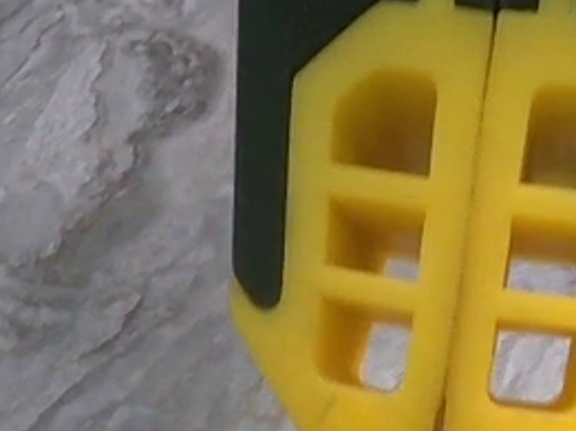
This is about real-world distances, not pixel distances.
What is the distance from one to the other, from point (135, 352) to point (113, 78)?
222 millimetres

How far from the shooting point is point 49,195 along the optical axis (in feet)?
1.495

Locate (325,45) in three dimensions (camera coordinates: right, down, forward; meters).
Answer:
(0.004, -0.017, 0.092)

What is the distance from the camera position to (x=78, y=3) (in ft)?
2.021

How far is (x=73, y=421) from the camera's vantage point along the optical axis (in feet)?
1.116

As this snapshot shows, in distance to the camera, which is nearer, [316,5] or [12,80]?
[316,5]

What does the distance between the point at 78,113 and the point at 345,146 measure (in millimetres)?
435

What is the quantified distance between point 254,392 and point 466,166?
10.24 inches

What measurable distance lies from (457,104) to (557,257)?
21mm

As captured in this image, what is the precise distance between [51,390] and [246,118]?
0.287m

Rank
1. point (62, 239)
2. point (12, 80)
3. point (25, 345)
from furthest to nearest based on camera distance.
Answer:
1. point (12, 80)
2. point (62, 239)
3. point (25, 345)

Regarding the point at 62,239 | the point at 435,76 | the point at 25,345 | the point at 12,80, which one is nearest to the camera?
the point at 435,76

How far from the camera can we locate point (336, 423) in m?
0.097

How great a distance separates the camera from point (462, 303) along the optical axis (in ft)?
0.299

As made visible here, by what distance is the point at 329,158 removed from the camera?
93 mm

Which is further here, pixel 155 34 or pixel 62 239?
pixel 155 34

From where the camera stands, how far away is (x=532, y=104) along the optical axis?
0.087 meters

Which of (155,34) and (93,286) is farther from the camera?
(155,34)

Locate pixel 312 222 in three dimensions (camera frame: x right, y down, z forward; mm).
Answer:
(3, 1, 95)

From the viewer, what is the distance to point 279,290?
0.317 ft

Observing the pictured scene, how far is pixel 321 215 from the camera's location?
3.71 inches

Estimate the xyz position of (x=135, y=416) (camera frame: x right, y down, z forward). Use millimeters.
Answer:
(-60, 79, 337)
